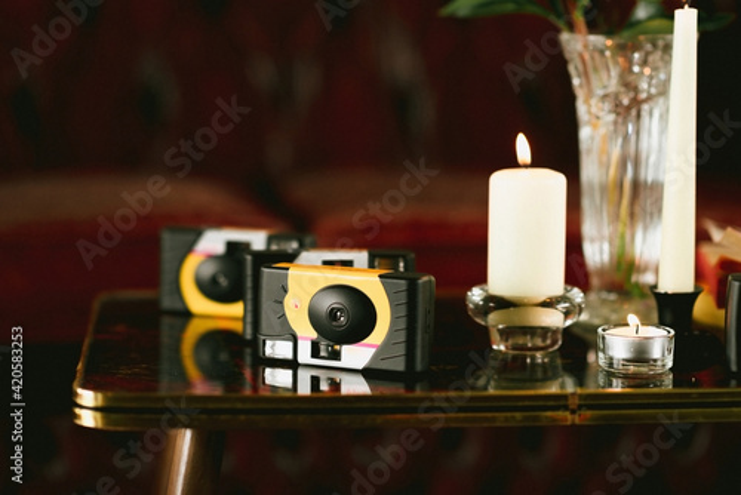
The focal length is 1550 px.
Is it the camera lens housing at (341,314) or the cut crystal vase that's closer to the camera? the camera lens housing
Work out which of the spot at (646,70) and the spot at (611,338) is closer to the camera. the spot at (611,338)
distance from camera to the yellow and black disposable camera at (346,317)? 102.0 cm
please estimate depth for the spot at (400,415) 94.7 cm
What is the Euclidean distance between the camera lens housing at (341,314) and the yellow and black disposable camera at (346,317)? 0.6 cm
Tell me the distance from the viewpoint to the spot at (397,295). 100.7 cm
